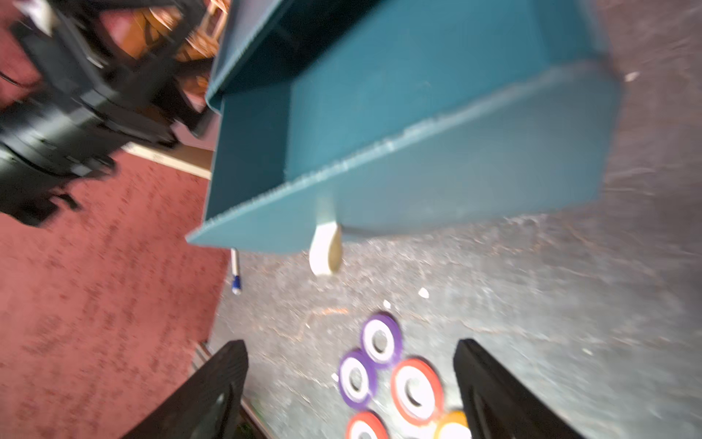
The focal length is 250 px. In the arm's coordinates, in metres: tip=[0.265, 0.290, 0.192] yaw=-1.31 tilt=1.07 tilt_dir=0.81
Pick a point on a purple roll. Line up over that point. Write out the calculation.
Purple roll: at (357, 395)
Where the gripper would land: (488, 337)
Gap right in the image ≈ -0.151 m
Gap up in the image ≈ -0.063 m
Image right, in the arm's axes = (cos(yaw), sin(yaw)) = (cos(-1.31), sin(-1.31)) = (0.258, -0.966)
Image up, in the arm's axes = (-sin(yaw), cos(yaw)) = (0.966, 0.258)
Move = gap right × image right + gap up × image up = -0.151 × (0.258, -0.966) + (-0.063) × (0.966, 0.258) = (-0.100, 0.130) m
Goal = tip + move = (0.265, 0.290) + (-0.100, 0.130) = (0.165, 0.420) m
Distance to move = √((-0.100)² + 0.130²) = 0.164 m
Lined up already (within 0.02 m)? 0.164 ≥ 0.02, so no
